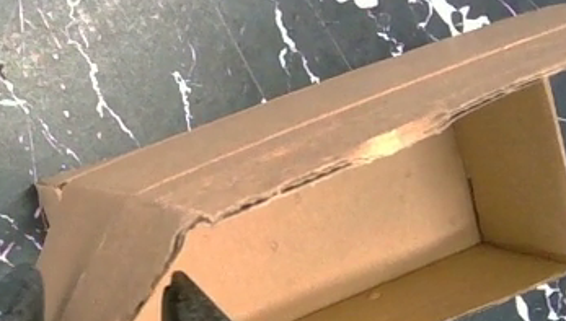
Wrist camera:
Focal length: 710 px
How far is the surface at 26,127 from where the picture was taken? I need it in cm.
25
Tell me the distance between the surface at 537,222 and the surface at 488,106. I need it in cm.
5
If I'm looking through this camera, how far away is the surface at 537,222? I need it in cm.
31
